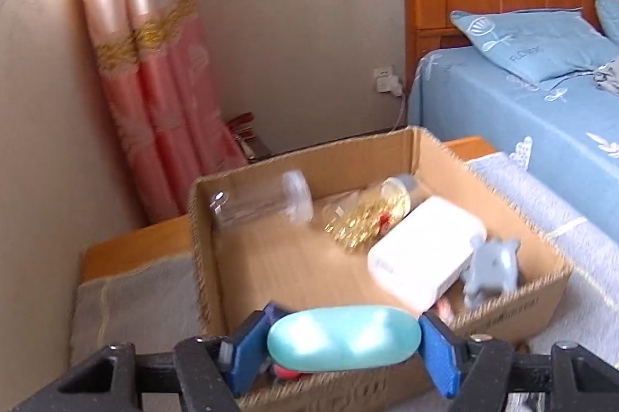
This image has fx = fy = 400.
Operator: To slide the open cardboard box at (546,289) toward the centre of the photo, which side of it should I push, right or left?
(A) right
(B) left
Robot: A
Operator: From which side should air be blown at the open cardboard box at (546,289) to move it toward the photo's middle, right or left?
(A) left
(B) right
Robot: B
